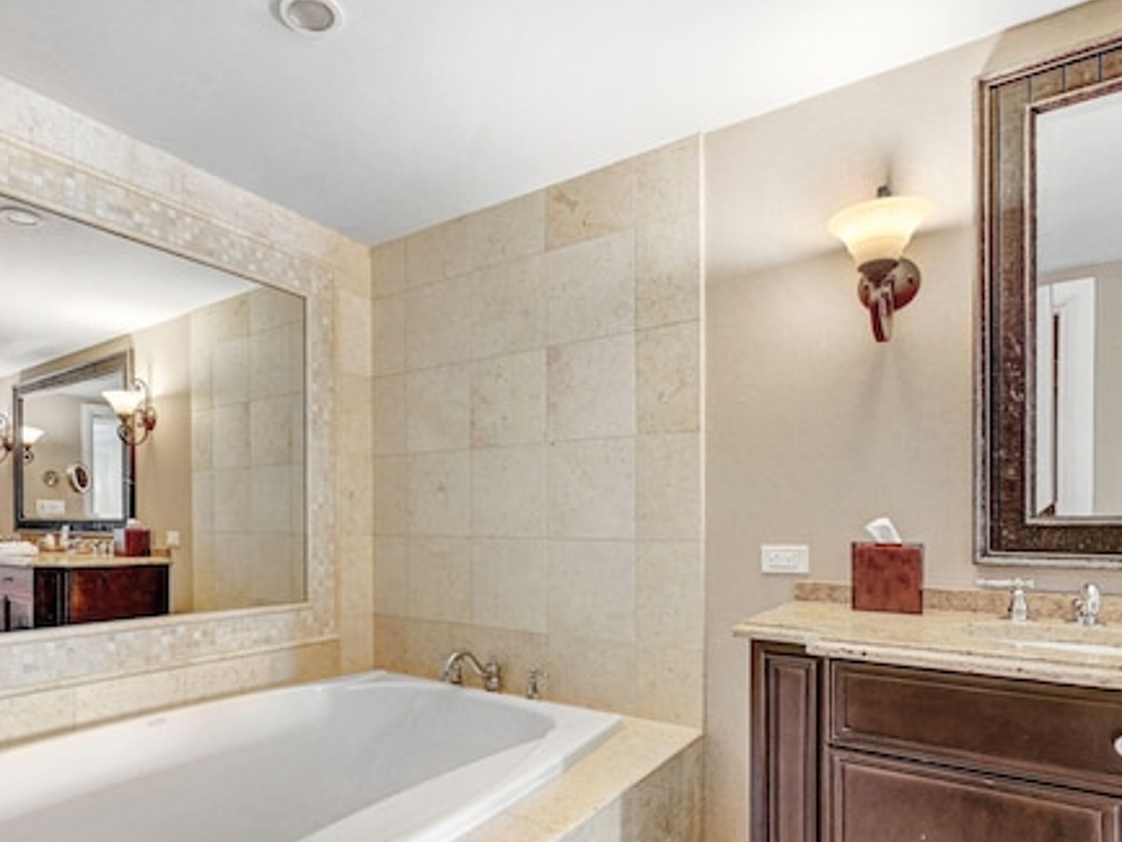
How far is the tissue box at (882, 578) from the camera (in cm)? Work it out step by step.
Endpoints: (850, 578), (924, 578)
Actual size: about 18.3 cm
Size in pixels = 924 - 850 = 74 px
Focal length: about 680 px
Depth = focal length * actual size / size in pixels = 680 * 18.3 / 74 = 168.2 cm
